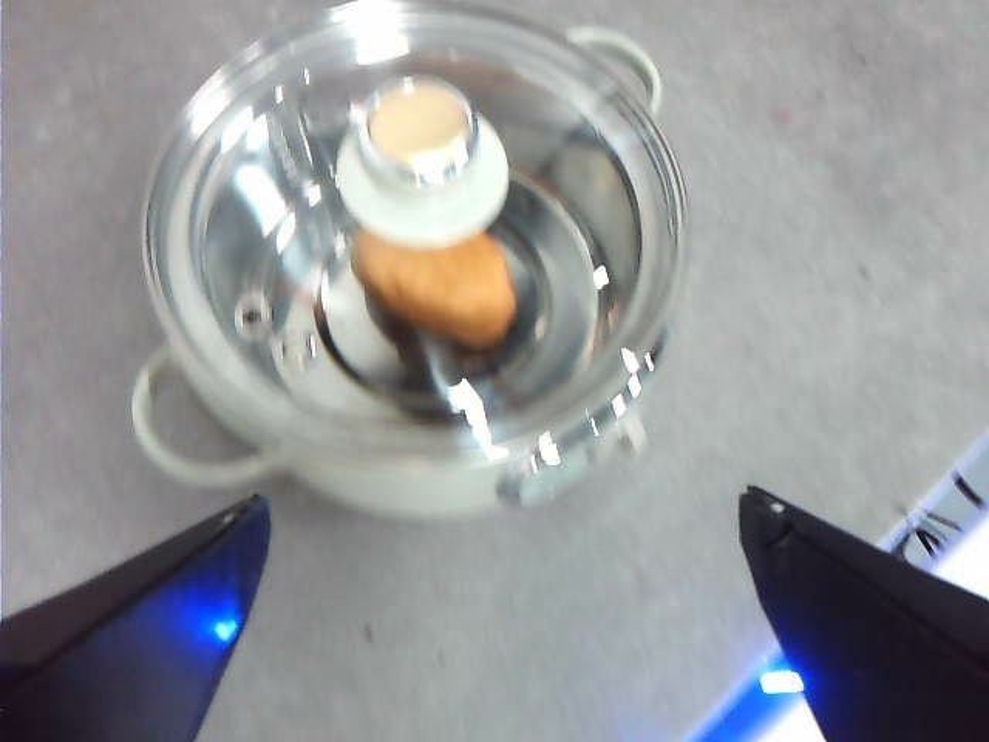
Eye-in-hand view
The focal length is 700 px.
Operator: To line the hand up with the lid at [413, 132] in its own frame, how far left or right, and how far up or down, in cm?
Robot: left 3.5, up 6.4
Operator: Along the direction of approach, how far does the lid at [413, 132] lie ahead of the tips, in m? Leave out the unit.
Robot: 0.167
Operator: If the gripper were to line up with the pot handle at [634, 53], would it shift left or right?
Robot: right
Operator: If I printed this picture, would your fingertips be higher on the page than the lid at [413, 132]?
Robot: no
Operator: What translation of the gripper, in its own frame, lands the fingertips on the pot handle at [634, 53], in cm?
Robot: right 6.9, up 10.0, forward 30.2
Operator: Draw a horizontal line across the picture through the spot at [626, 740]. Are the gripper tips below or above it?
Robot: above
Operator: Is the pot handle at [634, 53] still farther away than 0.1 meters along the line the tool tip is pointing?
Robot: yes
